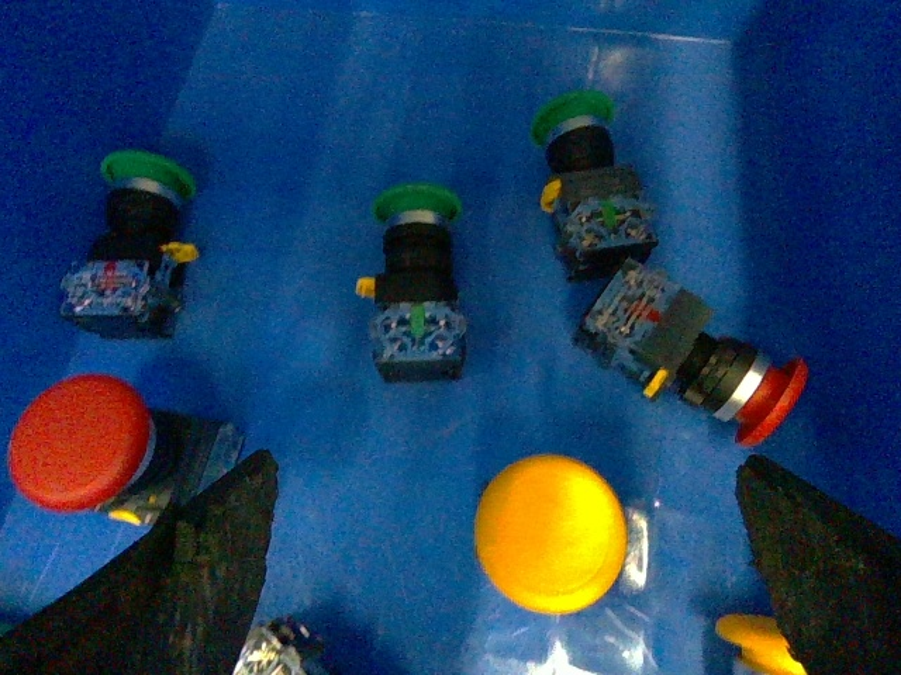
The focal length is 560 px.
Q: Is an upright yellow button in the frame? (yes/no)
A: yes
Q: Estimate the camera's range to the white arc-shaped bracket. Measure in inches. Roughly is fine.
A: I can't spot any white arc-shaped bracket.
